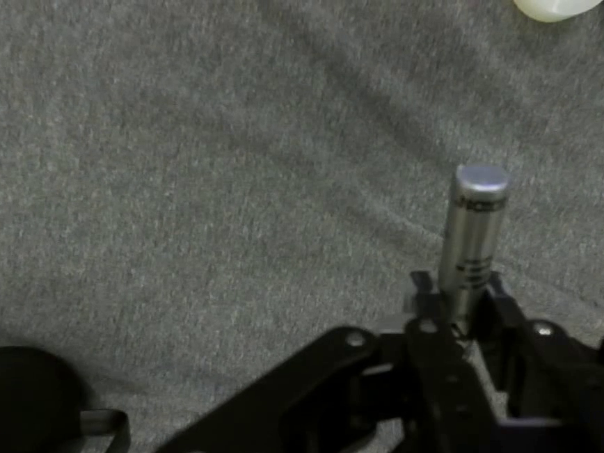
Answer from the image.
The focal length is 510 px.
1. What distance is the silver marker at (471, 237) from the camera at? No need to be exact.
0.14 m
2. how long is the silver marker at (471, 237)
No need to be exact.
0.05 m
